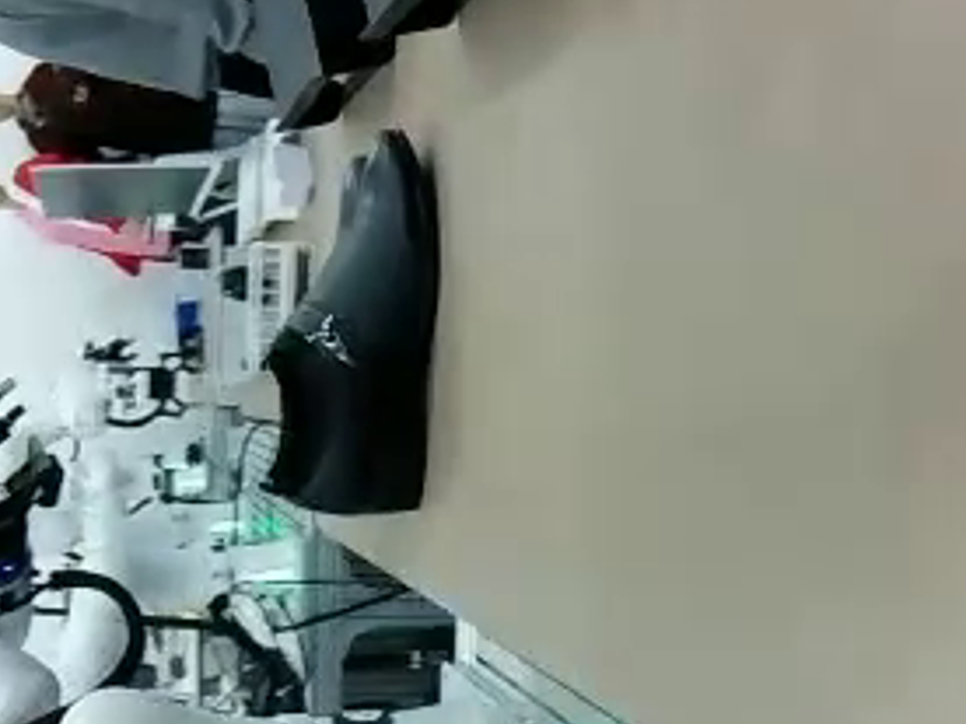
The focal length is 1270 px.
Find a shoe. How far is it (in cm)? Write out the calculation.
Location: (351, 337)
Endpoints: (338, 516), (368, 150)
Size in the image = √((368 − 338)² + (516 − 150)²) = 367 px
Physical size ≈ 27.0 cm
Depth = focal length × physical size ÷ size in the image = 1270 × 27.0 ÷ 367 = 93.4 cm
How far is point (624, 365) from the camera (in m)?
0.561
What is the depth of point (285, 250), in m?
2.308
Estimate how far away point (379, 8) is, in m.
0.750
